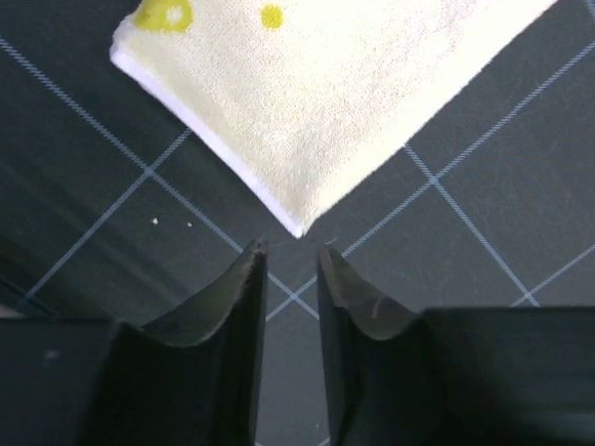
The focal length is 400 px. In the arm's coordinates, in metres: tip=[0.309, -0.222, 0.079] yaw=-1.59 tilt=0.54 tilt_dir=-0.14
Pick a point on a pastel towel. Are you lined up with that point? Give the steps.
Pastel towel: pixel (305, 66)
Where the gripper would land: (286, 211)
Offset right in the picture ≈ 0.009 m
Offset up in the picture ≈ 0.064 m
Picture right, in the arm's axes = (cos(yaw), sin(yaw)) = (cos(-1.59), sin(-1.59)) = (-0.019, -1.000)
Picture up, in the arm's axes = (-sin(yaw), cos(yaw)) = (1.000, -0.019)
Move = offset right * picture right + offset up * picture up = 0.009 * (-0.019, -1.000) + 0.064 * (1.000, -0.019) = (0.064, -0.010) m
Target = tip + move = (0.309, -0.222) + (0.064, -0.010) = (0.373, -0.232) m
Distance to move = sqrt(0.064^2 + (-0.010)^2) = 0.065 m
Lined up (within 0.02 m)? 0.065 >= 0.02, so no
